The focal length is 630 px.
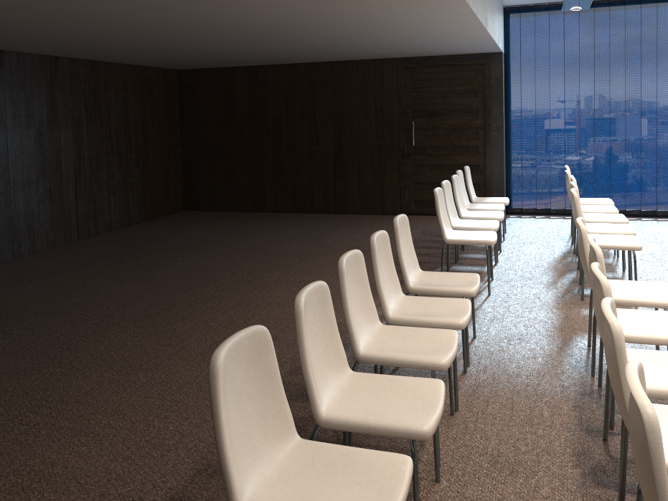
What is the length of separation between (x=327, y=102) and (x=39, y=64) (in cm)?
419

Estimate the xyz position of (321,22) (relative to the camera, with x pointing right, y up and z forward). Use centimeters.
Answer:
(-12, 211, 562)

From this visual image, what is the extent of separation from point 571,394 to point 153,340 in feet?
9.31

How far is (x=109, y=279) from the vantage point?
649 cm

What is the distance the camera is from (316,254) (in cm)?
735

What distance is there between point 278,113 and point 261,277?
14.9 ft

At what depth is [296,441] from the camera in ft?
7.45

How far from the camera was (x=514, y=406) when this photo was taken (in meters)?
3.54

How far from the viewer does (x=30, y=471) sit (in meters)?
3.09

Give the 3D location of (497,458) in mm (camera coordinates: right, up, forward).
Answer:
(749, -938, 3045)

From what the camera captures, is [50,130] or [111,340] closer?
[111,340]

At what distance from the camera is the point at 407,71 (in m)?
9.37

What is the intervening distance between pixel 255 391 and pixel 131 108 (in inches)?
325

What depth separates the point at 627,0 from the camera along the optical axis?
836 centimetres

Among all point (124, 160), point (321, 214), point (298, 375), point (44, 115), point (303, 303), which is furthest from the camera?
point (321, 214)

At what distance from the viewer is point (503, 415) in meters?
3.44

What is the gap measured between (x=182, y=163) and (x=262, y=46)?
3.98 metres

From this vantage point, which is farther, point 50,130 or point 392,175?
point 392,175

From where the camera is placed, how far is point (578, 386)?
147 inches

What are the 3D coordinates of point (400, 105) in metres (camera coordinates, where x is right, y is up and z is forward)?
(1.02, 2.23, 9.49)

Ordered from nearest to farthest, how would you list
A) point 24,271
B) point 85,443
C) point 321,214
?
1. point 85,443
2. point 24,271
3. point 321,214

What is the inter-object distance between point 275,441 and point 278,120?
8.45 metres

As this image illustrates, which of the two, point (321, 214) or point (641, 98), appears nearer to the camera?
point (641, 98)
